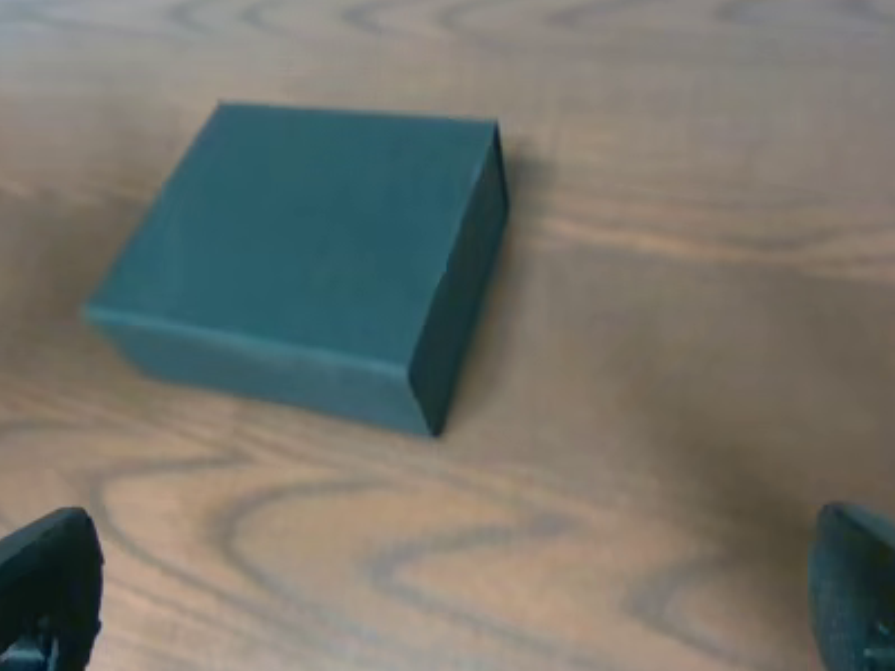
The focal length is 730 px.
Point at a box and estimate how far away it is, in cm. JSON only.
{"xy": [292, 290], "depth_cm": 39.2}
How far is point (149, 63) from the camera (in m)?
0.70
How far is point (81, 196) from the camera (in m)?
0.60
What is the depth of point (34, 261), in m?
0.57
